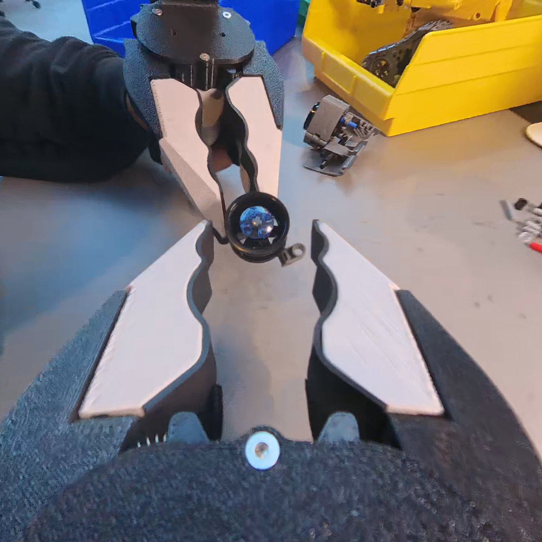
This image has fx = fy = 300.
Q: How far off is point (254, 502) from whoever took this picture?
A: 4.8 centimetres
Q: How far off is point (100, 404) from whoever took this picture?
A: 6.3 centimetres
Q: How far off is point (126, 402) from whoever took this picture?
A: 6.4 centimetres
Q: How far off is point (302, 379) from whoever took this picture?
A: 18.3 centimetres
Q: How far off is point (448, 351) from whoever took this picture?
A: 7.6 centimetres
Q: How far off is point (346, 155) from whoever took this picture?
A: 29.5 centimetres
